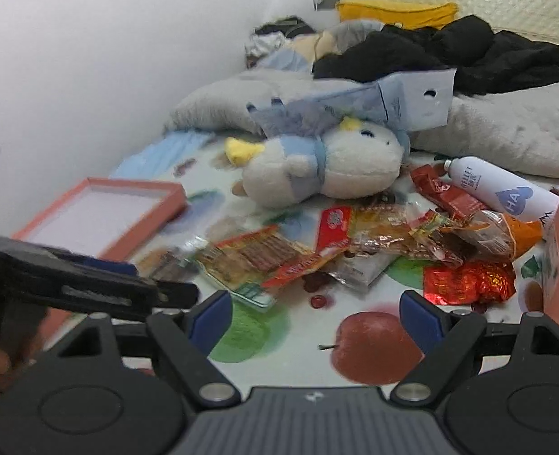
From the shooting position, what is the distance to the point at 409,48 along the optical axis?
0.64 meters

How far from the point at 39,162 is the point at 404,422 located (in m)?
1.26

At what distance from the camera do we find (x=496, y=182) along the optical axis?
1.234ft

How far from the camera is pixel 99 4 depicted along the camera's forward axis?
36.73 inches

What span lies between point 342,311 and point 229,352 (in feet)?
0.39

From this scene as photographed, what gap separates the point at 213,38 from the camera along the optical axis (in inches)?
59.85

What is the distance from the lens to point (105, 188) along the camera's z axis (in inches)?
25.07

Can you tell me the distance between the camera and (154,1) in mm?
1141

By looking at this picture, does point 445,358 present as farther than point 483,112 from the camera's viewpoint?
No

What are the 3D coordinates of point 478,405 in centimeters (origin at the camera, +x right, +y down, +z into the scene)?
(3.5, 3.3, 4.6)

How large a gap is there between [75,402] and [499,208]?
46.7cm

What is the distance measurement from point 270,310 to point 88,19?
4.106ft

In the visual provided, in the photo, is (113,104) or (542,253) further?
(113,104)

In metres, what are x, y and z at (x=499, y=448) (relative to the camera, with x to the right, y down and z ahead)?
(0.033, 0.036, 0.036)

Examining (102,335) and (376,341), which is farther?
(376,341)

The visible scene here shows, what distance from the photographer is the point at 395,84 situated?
1.299ft

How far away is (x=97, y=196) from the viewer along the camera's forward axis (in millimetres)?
628

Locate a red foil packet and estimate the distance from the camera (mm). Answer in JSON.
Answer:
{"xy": [469, 282], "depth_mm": 309}
